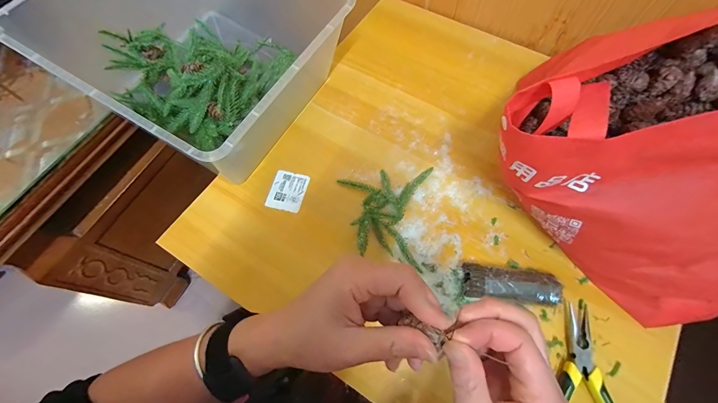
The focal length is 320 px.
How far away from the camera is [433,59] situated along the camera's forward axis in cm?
55.9

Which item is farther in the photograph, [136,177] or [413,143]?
[136,177]

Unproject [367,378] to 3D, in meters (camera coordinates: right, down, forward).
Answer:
(0.009, 0.194, 0.351)

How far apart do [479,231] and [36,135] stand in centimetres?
65.8

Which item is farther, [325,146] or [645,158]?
[325,146]

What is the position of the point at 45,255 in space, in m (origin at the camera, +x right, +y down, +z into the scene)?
(-0.509, 0.087, 0.518)

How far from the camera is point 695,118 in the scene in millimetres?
228

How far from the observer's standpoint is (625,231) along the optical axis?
320 millimetres

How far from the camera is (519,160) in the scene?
0.938 ft

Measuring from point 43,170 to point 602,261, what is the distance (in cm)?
72.0

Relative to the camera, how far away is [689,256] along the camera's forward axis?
12.33 inches

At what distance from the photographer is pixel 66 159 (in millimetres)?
458

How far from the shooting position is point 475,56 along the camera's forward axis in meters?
0.556

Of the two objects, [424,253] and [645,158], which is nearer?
[645,158]

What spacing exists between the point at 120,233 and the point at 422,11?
0.734 meters

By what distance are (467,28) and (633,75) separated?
302mm

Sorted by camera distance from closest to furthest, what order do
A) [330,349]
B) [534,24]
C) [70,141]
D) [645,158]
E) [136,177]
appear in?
1. [330,349]
2. [645,158]
3. [70,141]
4. [534,24]
5. [136,177]

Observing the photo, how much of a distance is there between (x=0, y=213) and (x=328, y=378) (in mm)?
479

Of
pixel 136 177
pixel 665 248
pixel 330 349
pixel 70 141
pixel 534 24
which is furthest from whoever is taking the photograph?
pixel 136 177

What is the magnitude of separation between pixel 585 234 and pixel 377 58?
425 mm

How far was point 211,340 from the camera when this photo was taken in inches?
9.24

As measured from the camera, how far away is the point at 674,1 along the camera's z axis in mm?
431

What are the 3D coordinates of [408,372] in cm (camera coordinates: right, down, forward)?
(5.5, 19.1, 35.6)
